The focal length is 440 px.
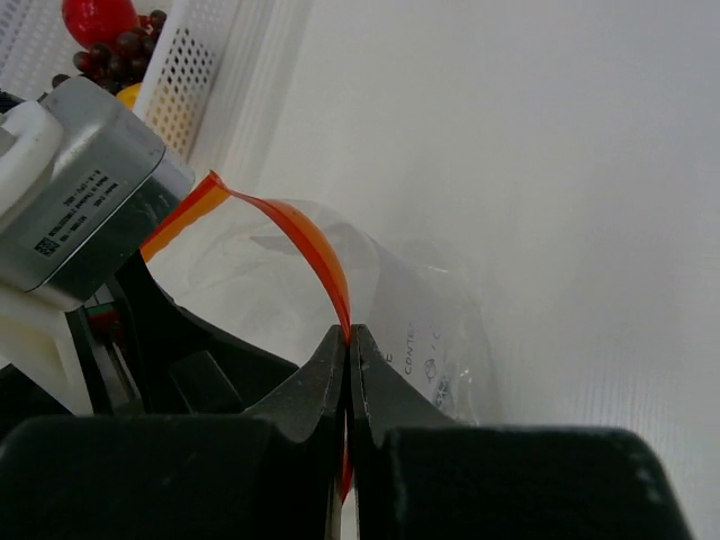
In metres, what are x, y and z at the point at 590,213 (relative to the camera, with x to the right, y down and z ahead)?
(0.174, -0.046, 0.331)

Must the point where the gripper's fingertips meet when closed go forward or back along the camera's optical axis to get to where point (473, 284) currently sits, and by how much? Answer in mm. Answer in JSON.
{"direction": "forward", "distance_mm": 193}

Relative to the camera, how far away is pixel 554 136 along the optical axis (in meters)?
0.355

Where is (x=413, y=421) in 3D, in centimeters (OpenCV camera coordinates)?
(0.9, 2.5, 7.5)

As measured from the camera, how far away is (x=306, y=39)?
461 mm

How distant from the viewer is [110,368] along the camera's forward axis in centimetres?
11.4

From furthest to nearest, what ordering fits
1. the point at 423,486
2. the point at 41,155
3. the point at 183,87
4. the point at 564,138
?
the point at 183,87, the point at 564,138, the point at 41,155, the point at 423,486

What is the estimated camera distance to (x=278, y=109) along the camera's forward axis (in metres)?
0.446

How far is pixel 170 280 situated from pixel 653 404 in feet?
1.211

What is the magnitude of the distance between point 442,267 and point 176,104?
0.293m

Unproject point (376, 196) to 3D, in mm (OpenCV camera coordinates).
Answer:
(14, -68, 387)

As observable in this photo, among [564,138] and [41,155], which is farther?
[564,138]

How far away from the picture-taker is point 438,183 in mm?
373

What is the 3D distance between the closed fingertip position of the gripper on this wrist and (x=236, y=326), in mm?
252

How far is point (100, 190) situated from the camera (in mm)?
91

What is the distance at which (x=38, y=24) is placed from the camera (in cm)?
50.1

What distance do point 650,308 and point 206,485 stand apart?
34.4cm

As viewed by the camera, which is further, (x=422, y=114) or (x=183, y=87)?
(x=183, y=87)

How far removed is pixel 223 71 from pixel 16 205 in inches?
18.03

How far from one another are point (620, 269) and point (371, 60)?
0.964 feet

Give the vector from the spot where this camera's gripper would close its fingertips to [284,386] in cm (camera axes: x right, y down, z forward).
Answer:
(-1.2, 0.4, -5.6)

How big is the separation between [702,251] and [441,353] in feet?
0.635

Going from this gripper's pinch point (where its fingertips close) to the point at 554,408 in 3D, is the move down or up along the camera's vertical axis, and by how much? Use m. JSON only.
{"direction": "down", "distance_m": 0.073}

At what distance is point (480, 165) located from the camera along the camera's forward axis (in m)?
0.366

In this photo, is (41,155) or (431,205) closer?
(41,155)

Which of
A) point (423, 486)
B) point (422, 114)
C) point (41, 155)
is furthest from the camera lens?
point (422, 114)

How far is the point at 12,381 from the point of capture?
0.389 feet
